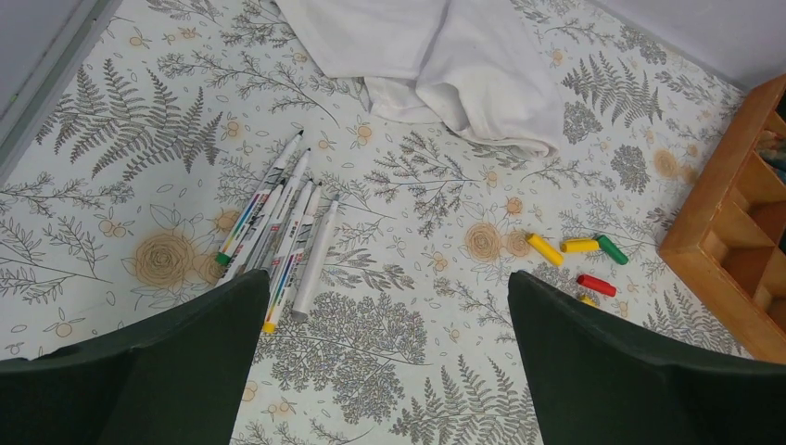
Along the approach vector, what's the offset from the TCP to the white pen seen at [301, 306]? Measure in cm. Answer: 7.5 cm.
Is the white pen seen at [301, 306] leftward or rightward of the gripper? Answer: Left.
